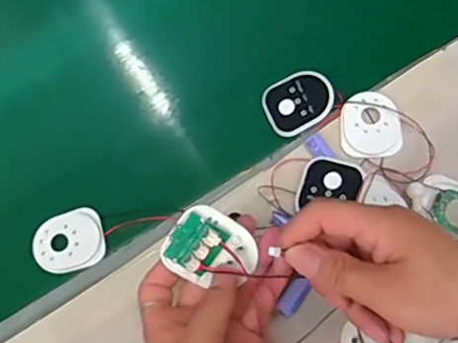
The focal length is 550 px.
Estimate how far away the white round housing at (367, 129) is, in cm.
44.5
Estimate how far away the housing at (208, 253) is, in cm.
34.4
